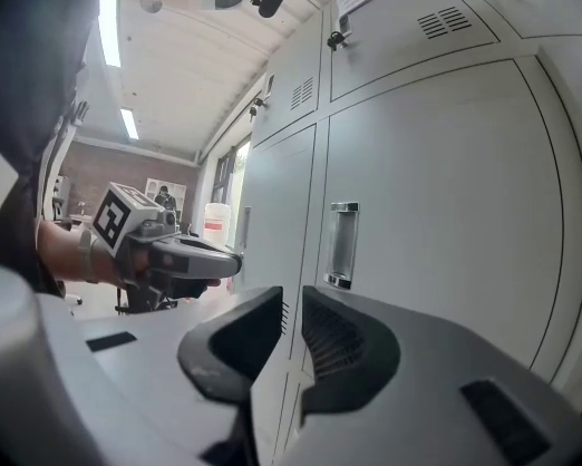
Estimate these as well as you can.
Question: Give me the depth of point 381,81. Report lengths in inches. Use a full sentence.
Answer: Looking through the camera, point 381,81 is about 6.1in away.

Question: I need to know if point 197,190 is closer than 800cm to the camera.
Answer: Yes.

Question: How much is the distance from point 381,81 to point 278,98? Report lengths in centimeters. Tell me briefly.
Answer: Straight-line distance, point 381,81 to point 278,98: 30.7cm.

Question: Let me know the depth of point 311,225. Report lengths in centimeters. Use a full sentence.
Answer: The depth of point 311,225 is 25.0cm.

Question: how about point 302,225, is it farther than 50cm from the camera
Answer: No.

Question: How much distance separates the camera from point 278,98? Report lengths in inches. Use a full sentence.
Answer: In camera coordinates, point 278,98 has a depth of 14.3in.

